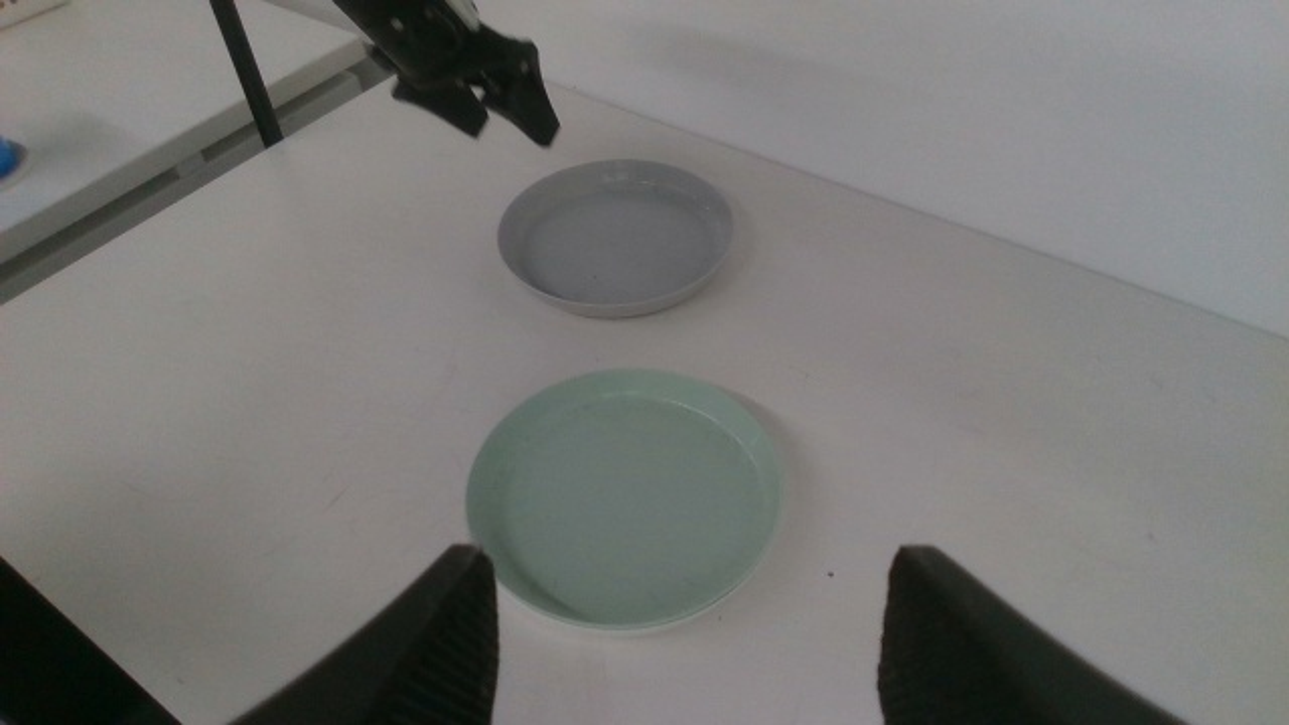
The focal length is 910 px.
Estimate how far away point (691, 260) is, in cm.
69.5
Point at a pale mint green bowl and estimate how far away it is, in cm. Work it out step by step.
Position in the image: (627, 494)
Edge pixels: (466, 499), (780, 499)
Apparent size = 780 - 466 = 314 px
Actual size: about 18.3 cm
Distance = focal length * actual size / apparent size = 910 * 18.3 / 314 = 53.0 cm
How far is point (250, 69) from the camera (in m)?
0.840
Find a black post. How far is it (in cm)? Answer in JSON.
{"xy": [248, 73], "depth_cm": 84.0}
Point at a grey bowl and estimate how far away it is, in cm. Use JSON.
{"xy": [613, 238], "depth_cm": 72.1}
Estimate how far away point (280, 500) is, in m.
0.563
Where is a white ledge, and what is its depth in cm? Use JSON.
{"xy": [121, 172], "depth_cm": 82.7}
